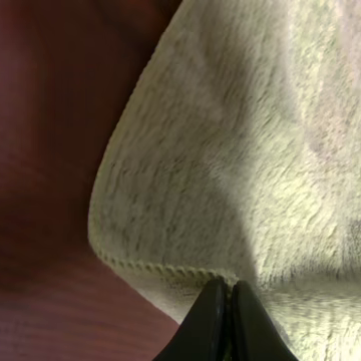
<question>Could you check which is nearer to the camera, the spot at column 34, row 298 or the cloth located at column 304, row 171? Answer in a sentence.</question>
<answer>The nearer to the camera, of the spot at column 34, row 298 and the cloth located at column 304, row 171, is the spot at column 34, row 298.</answer>
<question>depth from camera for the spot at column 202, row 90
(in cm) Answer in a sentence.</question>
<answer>The distance between the lens and the spot at column 202, row 90 is 13 cm.</answer>
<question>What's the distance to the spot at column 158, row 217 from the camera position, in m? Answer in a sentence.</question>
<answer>The depth of the spot at column 158, row 217 is 0.13 m.</answer>
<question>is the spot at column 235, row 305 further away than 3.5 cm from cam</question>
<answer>yep</answer>
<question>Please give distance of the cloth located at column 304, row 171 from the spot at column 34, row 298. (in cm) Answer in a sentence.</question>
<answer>The cloth located at column 304, row 171 and the spot at column 34, row 298 are 14 cm apart.</answer>
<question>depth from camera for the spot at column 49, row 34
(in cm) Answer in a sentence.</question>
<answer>Measured from the camera, the spot at column 49, row 34 is 11 cm away.</answer>
